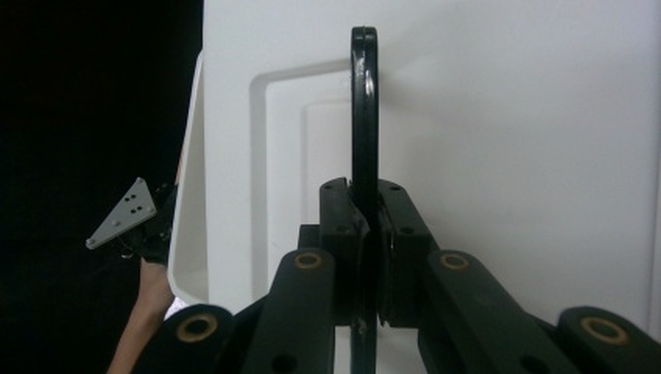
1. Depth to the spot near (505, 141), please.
107 millimetres
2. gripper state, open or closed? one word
Closed
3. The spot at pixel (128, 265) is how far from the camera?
1147 millimetres
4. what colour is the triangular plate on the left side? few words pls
Light grey
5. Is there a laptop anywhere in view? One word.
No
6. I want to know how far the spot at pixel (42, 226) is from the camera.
944 millimetres
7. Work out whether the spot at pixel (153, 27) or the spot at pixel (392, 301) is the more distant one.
the spot at pixel (153, 27)
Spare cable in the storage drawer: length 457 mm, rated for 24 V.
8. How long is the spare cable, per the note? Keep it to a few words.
457 mm
